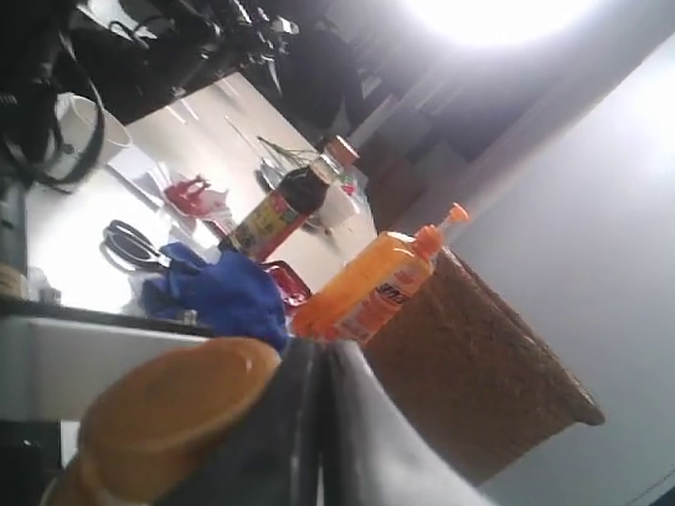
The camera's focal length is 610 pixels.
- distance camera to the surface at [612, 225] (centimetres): 173.9
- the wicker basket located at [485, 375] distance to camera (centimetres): 69.7
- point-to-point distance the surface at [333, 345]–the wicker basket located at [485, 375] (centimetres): 61.9
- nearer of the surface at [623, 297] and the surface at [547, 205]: surface at [623, 297]
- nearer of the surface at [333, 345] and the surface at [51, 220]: surface at [333, 345]
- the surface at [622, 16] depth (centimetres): 216.7
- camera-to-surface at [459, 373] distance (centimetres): 70.7
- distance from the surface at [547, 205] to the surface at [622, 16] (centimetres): 75.1
